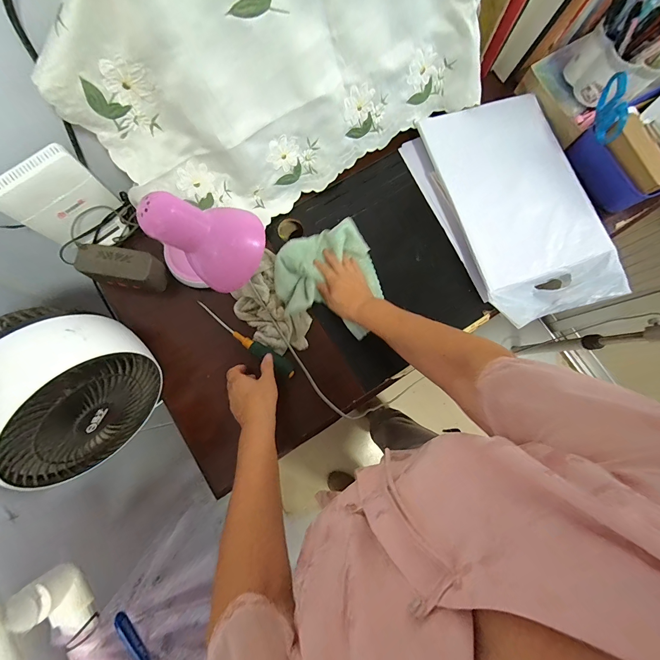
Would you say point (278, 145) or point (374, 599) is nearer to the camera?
point (374, 599)

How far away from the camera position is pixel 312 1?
17.84 inches

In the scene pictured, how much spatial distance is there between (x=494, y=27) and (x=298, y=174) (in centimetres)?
45.7

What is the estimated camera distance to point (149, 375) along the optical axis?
525 millimetres

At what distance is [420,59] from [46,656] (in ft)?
3.252

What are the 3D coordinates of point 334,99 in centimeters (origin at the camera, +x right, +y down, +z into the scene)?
(0.7, -38.9, 53.6)

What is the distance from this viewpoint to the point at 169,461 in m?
0.819

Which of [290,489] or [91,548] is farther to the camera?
[290,489]

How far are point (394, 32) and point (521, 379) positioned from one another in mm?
587

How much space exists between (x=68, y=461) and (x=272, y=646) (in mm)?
406

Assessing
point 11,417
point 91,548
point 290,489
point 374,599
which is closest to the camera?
point 374,599

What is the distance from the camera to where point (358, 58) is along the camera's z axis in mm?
526

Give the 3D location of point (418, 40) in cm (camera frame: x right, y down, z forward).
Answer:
(15.3, -50.1, 54.9)

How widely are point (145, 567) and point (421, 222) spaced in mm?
782

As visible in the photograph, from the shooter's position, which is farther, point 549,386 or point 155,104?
point 155,104

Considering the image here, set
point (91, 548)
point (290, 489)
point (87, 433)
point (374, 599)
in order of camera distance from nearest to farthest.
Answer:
1. point (374, 599)
2. point (87, 433)
3. point (91, 548)
4. point (290, 489)

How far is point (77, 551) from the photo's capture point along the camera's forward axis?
488 mm

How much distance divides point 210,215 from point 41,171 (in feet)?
1.037

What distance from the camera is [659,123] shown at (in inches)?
24.40

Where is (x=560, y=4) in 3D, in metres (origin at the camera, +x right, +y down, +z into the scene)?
(0.421, -0.593, 0.579)

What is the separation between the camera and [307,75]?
19.76 inches

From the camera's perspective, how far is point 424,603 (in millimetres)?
199

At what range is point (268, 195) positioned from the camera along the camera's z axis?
1.964 feet
